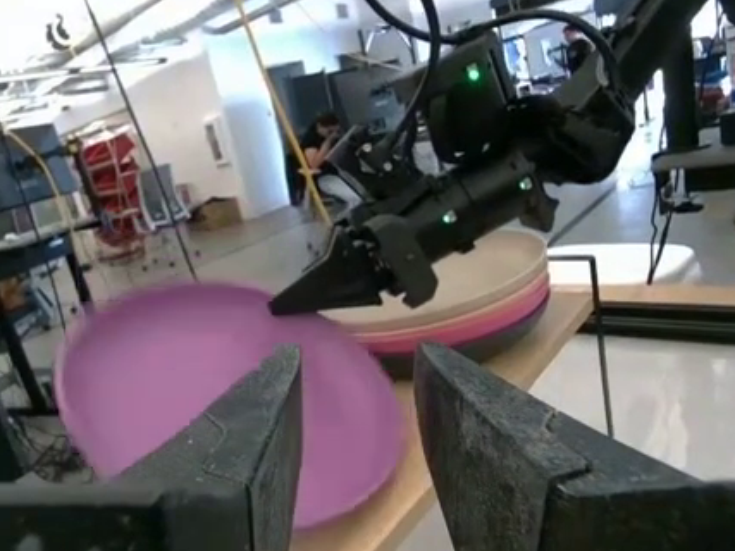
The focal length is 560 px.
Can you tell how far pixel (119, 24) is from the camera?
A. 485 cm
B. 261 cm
A. 485 cm
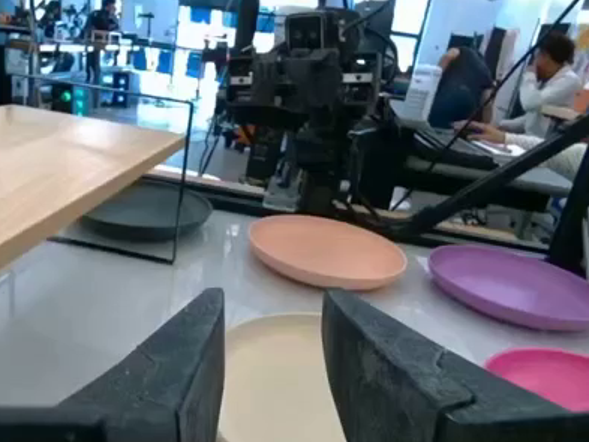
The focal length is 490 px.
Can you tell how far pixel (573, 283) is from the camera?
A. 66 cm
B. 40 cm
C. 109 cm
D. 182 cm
A. 66 cm
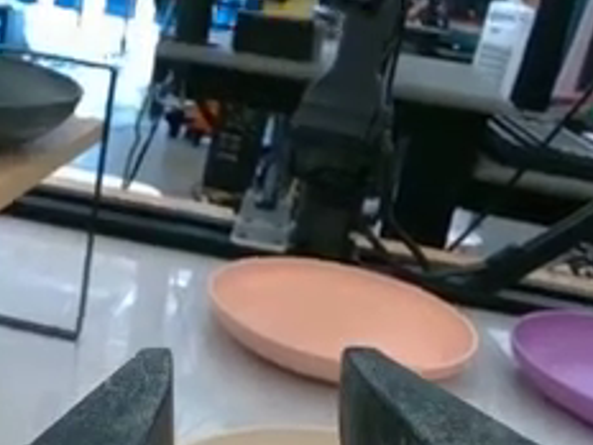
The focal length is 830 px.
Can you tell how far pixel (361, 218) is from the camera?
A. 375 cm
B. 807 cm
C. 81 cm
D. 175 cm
C. 81 cm
